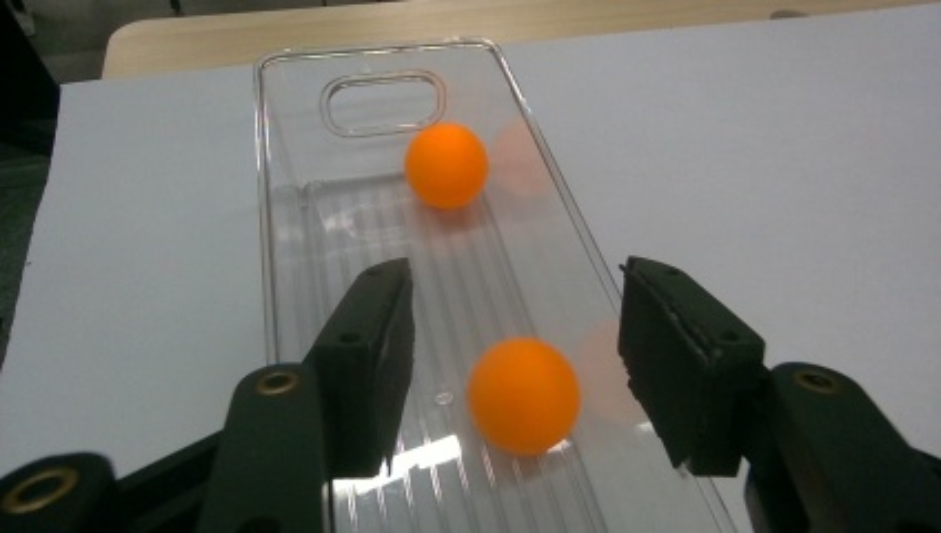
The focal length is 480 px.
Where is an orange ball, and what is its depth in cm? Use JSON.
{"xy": [524, 396], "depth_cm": 16.3}
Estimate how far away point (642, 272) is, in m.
0.083
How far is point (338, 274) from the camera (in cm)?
22.4
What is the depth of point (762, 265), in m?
0.247
